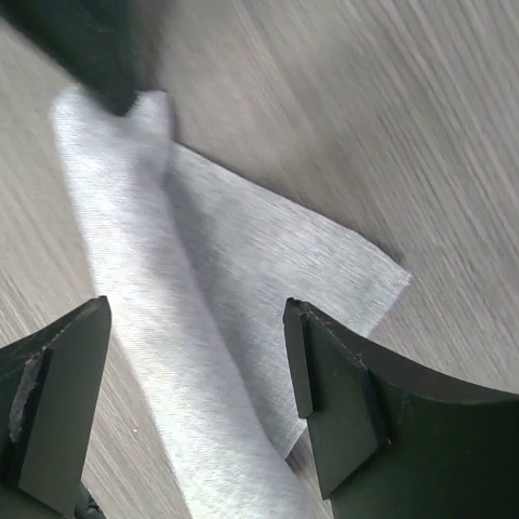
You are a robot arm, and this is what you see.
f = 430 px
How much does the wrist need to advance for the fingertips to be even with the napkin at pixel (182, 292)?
0.028 m
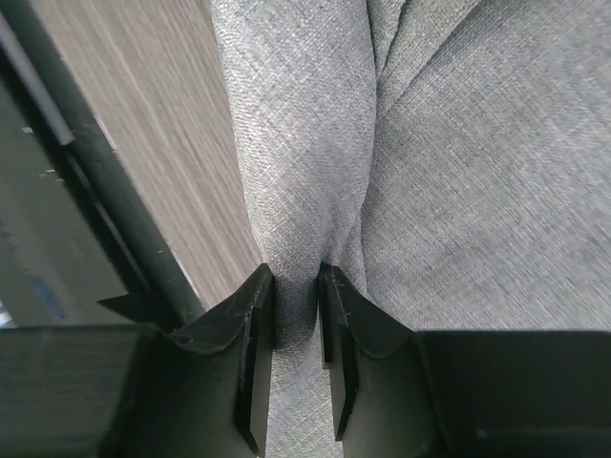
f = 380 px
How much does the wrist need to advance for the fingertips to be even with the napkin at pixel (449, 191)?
0.016 m
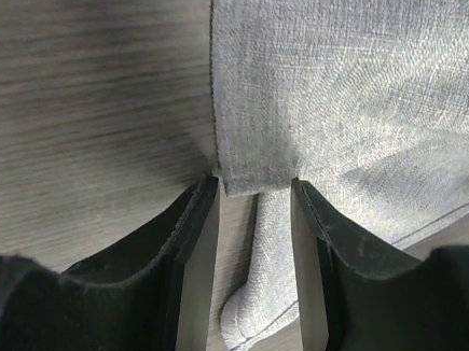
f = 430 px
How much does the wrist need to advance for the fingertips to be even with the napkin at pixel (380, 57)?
0.028 m
